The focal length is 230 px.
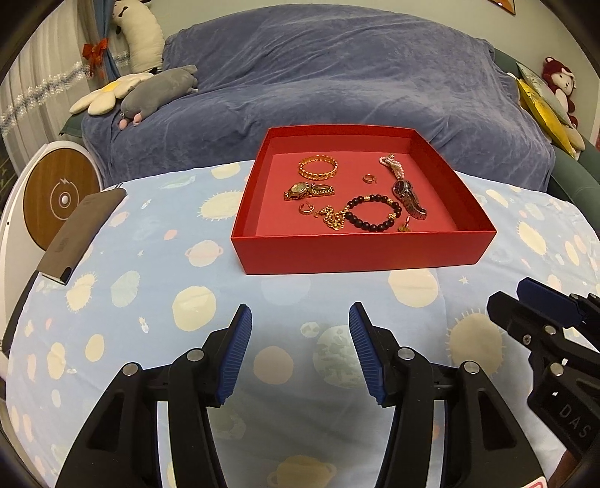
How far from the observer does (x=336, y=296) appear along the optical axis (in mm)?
191

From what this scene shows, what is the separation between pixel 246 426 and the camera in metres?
0.126

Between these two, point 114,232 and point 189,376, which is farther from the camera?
point 114,232

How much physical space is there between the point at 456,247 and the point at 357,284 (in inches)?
3.90

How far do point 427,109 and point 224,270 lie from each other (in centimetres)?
80.8

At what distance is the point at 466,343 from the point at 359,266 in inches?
4.75

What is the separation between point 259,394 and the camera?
0.142 m

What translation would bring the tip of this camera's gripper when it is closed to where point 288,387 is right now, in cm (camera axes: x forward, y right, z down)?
(1.4, -0.9, 6.1)

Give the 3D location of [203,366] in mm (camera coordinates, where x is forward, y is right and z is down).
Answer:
(70, -35, 40)

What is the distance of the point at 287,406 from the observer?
0.136 metres

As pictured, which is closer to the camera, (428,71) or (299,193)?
(299,193)

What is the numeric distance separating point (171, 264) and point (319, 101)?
0.664 meters

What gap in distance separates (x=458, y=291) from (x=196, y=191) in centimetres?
35.0

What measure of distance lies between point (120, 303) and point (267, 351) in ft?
0.569

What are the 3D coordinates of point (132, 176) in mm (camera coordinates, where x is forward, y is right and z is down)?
(778, -740, -334)

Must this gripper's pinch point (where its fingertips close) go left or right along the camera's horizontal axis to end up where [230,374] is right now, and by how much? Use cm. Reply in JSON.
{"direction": "left", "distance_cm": 2.6}

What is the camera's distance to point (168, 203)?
293mm

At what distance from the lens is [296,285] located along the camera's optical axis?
200mm

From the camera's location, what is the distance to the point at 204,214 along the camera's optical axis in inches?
10.62

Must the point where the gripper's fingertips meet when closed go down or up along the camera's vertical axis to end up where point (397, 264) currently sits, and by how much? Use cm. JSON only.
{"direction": "up", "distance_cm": 2.4}

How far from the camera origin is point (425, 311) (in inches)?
6.85

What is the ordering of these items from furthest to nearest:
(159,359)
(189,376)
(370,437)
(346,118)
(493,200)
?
(346,118) → (493,200) → (159,359) → (370,437) → (189,376)

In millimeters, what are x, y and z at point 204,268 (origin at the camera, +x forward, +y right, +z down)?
(216, -96, 16)

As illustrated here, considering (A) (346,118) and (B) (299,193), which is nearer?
(B) (299,193)

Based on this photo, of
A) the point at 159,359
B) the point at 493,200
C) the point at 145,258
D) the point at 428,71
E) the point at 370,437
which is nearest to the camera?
the point at 370,437

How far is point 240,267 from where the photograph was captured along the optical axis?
0.710 ft

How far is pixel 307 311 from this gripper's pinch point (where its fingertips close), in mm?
55
